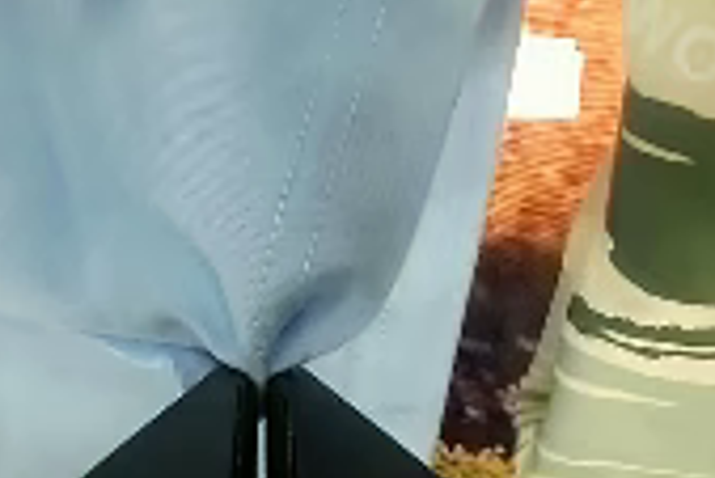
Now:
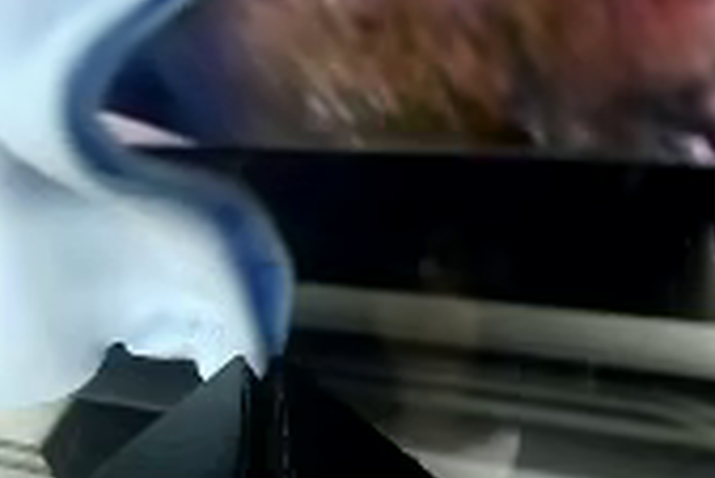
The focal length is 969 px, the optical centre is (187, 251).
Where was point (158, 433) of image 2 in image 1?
on the gripper
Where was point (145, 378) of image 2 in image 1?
out of view
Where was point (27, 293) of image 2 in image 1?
out of view
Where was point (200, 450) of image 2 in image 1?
on the gripper
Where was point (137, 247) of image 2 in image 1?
out of view
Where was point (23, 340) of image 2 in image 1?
out of view
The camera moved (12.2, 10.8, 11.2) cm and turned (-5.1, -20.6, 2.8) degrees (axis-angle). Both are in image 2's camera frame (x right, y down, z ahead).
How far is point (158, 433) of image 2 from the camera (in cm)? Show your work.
In image 1: it moves with the camera, so can't triangulate
Estimated depth ≈ 13.6 cm
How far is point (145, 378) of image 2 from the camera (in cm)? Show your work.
In image 1: out of view, so can't triangulate
Estimated depth ≈ 21.3 cm
